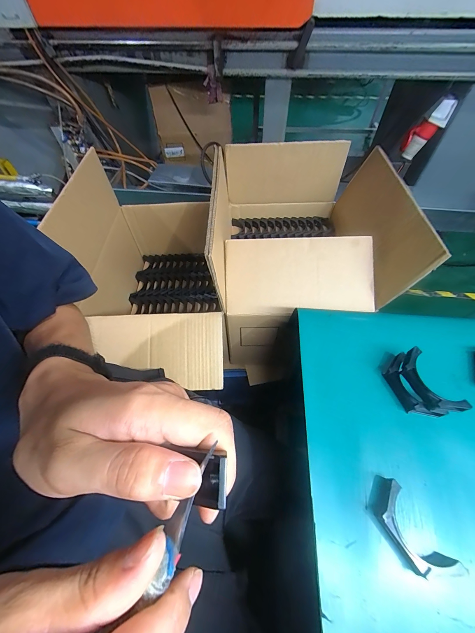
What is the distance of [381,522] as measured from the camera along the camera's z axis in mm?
290

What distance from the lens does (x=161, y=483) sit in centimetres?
10.6

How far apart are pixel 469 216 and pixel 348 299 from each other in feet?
3.110

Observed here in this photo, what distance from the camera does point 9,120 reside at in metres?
1.153

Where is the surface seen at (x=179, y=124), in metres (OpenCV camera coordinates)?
(-0.279, -0.922, 1.219)

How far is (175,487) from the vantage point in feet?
0.352

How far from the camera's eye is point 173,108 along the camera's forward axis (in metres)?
1.162

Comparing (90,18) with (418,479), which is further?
(90,18)

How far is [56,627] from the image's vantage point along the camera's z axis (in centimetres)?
9.1

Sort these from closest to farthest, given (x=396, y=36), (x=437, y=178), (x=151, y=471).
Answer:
(x=151, y=471) < (x=396, y=36) < (x=437, y=178)

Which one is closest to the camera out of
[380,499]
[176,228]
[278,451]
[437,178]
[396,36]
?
[380,499]

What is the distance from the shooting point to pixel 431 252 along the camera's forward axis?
0.443 metres

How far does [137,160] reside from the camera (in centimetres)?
115.4

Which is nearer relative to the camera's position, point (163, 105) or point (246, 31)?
point (246, 31)

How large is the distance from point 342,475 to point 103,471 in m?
0.315

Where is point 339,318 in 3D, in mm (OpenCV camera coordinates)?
(176, 4, 438)

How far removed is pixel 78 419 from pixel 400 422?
0.389 m

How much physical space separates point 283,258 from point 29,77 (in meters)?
1.242

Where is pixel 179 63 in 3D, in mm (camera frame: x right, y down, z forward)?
(-205, -900, 904)

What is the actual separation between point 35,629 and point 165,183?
1.221 metres

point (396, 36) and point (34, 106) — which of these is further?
point (34, 106)

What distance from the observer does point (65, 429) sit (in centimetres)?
11.8

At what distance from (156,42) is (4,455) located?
122.4 cm
